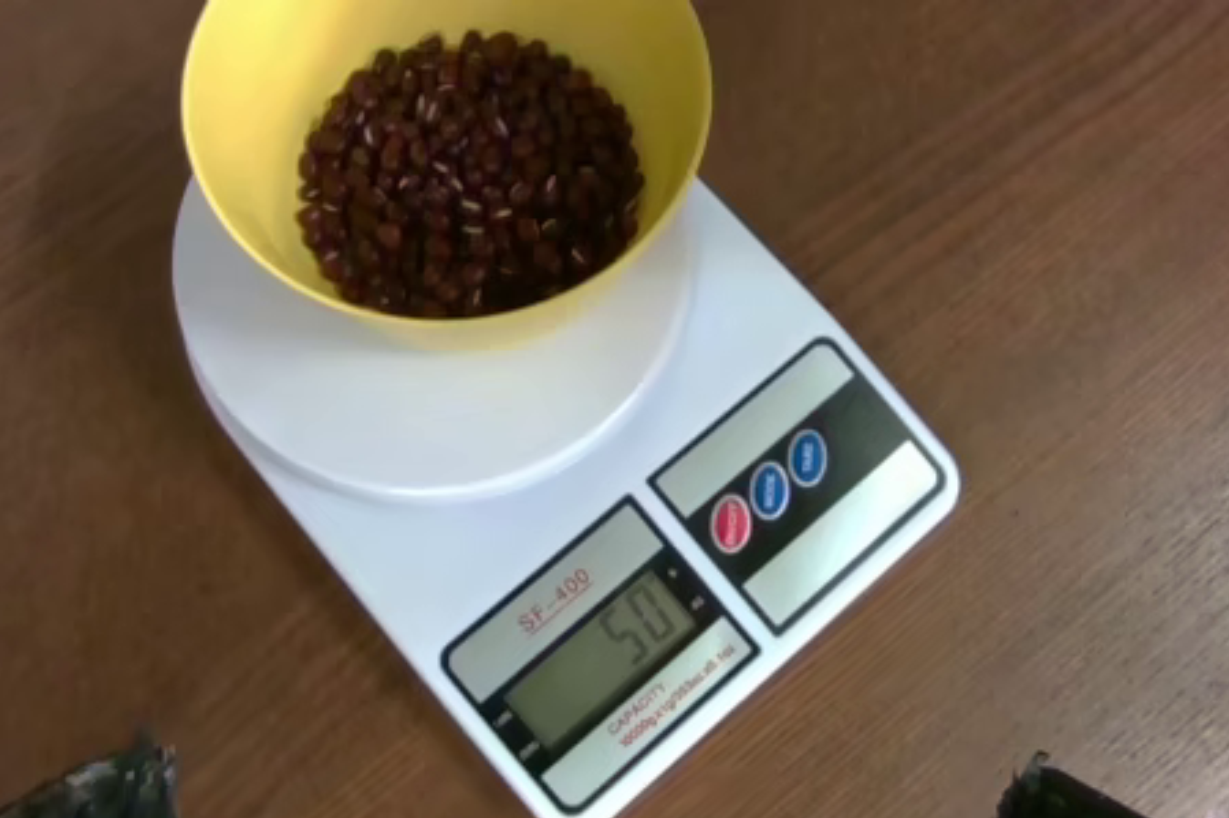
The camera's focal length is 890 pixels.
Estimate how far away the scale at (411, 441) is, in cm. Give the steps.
True size ≈ 15.1 cm
Opposite edges: (331, 563), (734, 217)
Size in the image = √((734 − 331)² + (563 − 217)²) = 531 px
Distance = focal length × true size ÷ size in the image = 890 × 15.1 ÷ 531 = 25.3 cm
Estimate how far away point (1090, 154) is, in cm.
29.3
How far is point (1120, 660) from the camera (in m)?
0.26
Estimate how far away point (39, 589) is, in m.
0.26
